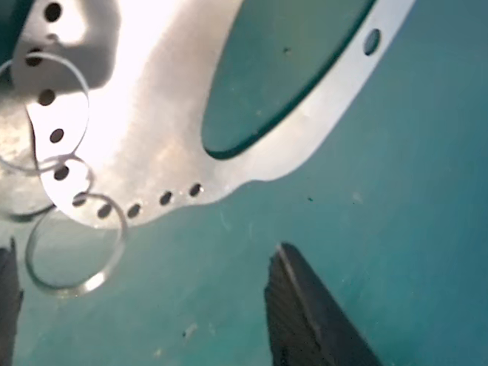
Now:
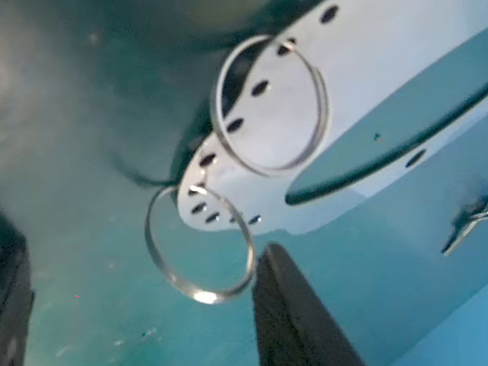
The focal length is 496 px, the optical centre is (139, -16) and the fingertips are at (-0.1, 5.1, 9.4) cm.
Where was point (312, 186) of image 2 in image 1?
[251, 129]
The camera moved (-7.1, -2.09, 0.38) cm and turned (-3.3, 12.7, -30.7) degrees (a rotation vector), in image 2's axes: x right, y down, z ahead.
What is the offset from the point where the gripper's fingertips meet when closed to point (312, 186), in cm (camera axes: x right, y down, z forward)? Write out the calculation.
In image 1: (251, 129)
Lens distortion: small
With the camera's turn undone = (251, 129) rotated by (3.3, -12.7, 30.7) degrees = (64, 106)
Disparity in x = 64 − 312 = -248 px
Pixels from centre = 64 − 139 = -75 px
Depth = (focal length × move right − pixels from centre × move ahead) / disparity = (496 × (-7.1) − (-75) × 0.38) / (-248) = (-3521.6 − (-28.5)) / (-248) = -3493.1 / (-248) = 14.1 cm
Right of the camera ≈ 4.9 cm
Down from the camera ≈ 5.3 cm
Offset = (right, down, depth) − fingertips = (4.9, 5.3, 14.1) − (-0.1, 5.1, 9.4) = (5.0, 0.2, 4.7) cm
Between the fingers? no
